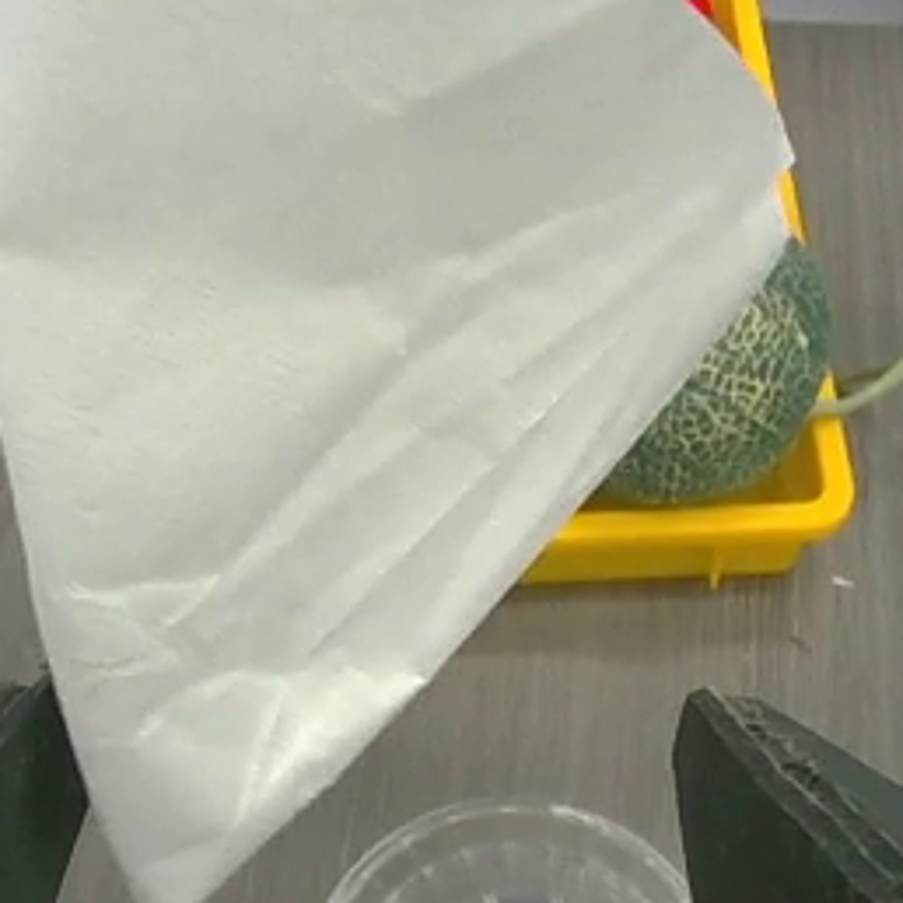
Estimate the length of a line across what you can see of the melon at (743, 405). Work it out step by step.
Real size ≈ 9.1 cm
Edge pixels: (669, 503), (826, 297)
Apparent size = √((826 − 669)² + (503 − 297)²) = 259 px
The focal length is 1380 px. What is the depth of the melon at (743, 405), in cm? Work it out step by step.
Distance from the camera = focal length × real size / apparent size = 1380 × 9.1 / 259 = 48.5 cm
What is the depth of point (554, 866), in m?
0.359
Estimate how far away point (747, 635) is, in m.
0.562
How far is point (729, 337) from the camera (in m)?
0.466
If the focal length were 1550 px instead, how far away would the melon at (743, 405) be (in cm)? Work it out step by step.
Distance from the camera = focal length × real size / apparent size = 1550 × 9.1 / 259 = 54.5 cm
